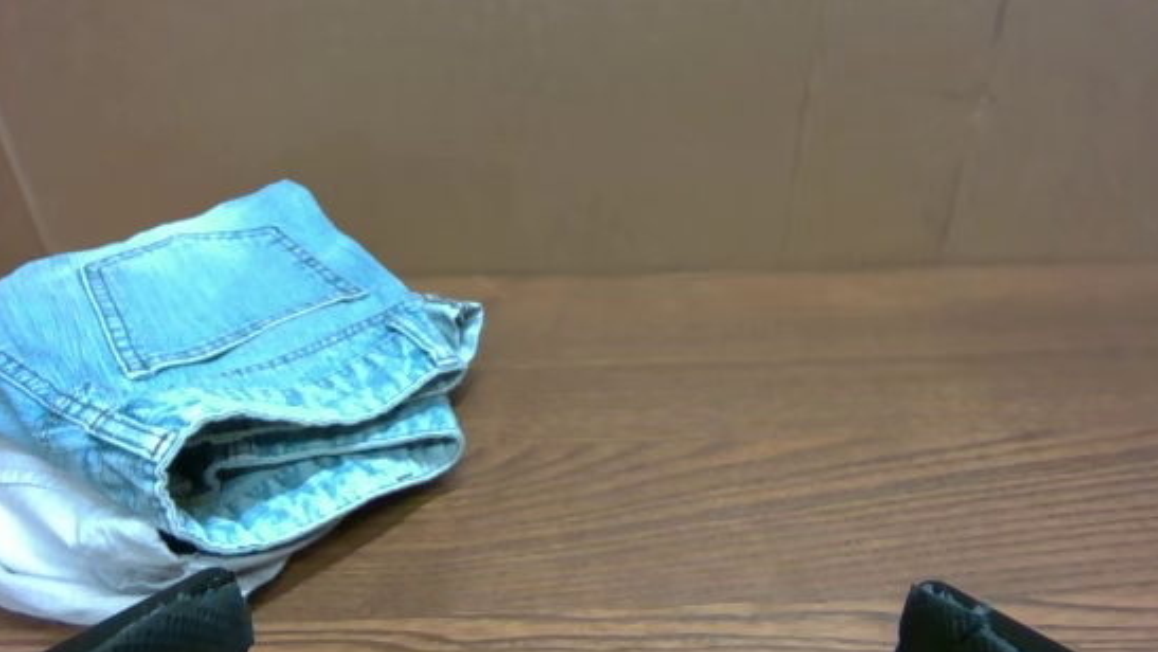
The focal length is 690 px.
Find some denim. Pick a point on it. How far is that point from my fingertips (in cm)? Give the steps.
Where the fingertips would meet: at (569, 607), depth ≈ 9.5 cm
Denim: at (208, 360), depth ≈ 35.5 cm
Ahead = object depth - fingertip depth = 35.5 - 9.5 = 26.0 cm
Right of the fingertips ≈ -19.0 cm
Down from the fingertips ≈ -3.5 cm
Straight-line distance = √(ahead² + right² + down²) = √(26.0² + (-19.0)² + (-3.5)²) = 32.4 cm
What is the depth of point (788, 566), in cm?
32.2
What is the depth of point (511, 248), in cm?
62.2
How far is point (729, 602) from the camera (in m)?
0.304
